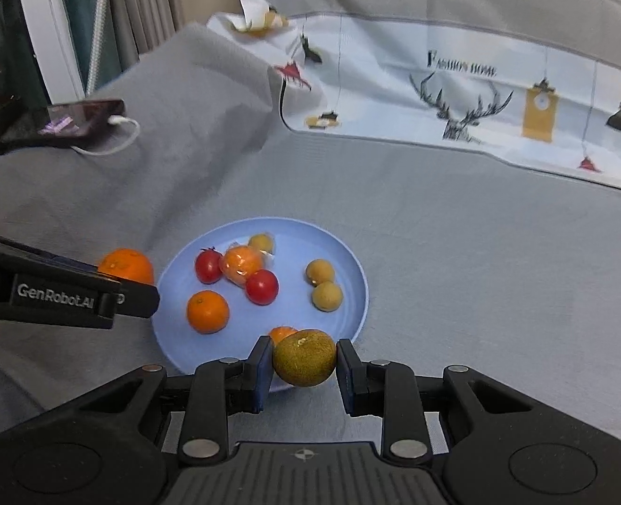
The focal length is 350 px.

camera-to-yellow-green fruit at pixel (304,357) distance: 0.128 m
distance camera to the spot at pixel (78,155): 0.279 m
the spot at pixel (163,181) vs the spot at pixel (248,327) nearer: The spot at pixel (248,327)
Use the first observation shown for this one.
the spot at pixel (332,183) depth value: 0.470 m
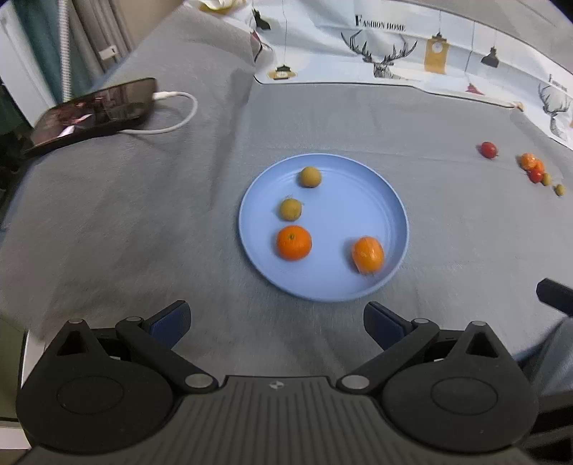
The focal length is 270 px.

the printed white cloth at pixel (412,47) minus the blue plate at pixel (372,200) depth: 0.136 m
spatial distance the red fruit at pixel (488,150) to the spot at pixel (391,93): 0.230 m
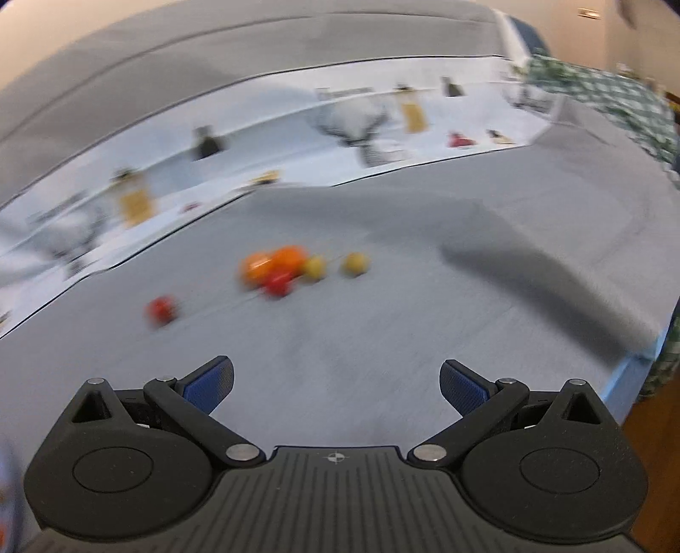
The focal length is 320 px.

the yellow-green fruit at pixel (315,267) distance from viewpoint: 0.359 m
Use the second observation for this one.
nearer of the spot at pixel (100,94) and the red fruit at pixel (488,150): The spot at pixel (100,94)
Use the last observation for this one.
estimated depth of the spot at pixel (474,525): 0.036 m
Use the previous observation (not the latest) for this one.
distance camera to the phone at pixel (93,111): 0.199 m
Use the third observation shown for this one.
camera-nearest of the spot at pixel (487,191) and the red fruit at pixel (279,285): The red fruit at pixel (279,285)
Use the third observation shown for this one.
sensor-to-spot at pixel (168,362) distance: 0.285 m
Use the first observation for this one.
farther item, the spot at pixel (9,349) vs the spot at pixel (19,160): The spot at pixel (19,160)
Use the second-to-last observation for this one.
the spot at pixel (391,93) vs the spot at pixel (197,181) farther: The spot at pixel (391,93)
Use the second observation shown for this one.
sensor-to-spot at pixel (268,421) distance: 0.047 m
